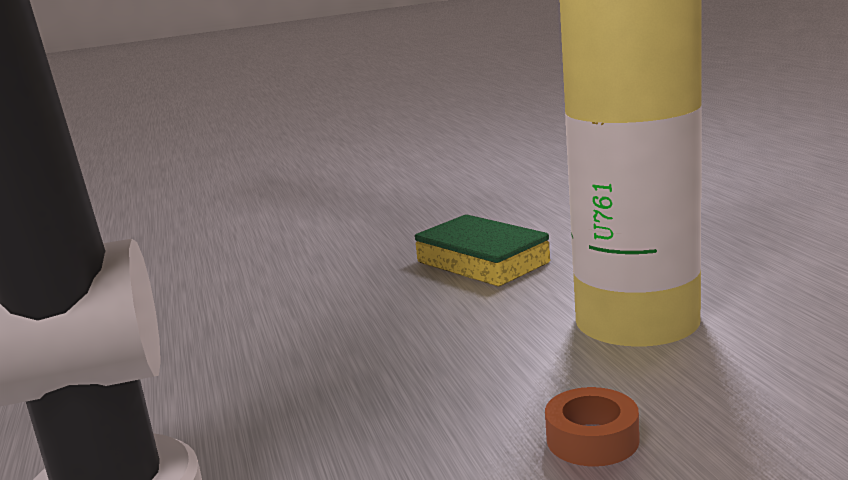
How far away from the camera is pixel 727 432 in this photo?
0.482 meters

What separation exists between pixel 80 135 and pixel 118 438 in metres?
1.270

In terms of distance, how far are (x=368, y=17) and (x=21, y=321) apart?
9.847ft

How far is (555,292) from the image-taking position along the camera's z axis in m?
0.687

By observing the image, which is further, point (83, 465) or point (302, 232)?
point (302, 232)

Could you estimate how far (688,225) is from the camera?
0.568 m

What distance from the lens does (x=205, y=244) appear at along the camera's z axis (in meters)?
0.894

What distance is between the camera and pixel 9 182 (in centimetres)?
34.3

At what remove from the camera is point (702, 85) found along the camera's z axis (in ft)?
4.585

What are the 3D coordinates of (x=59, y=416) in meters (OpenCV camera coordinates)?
(-0.169, 0.082, 0.401)

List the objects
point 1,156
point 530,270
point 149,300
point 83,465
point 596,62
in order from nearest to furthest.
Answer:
point 1,156
point 83,465
point 149,300
point 596,62
point 530,270

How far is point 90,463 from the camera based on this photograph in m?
0.409

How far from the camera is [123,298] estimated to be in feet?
1.267

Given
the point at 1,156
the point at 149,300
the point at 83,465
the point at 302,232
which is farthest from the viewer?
the point at 302,232

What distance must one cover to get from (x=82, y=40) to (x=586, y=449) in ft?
10.639

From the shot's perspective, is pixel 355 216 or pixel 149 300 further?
pixel 355 216

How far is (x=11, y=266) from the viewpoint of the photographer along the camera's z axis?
36.3 cm

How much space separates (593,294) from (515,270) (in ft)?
0.428

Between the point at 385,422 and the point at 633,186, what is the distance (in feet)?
0.706

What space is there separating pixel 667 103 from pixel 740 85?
3.011ft

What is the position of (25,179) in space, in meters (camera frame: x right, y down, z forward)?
(-0.159, -0.024, 0.345)

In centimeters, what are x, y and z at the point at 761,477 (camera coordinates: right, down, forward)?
(17.2, 12.1, 44.2)

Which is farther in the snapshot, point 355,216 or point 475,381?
point 355,216
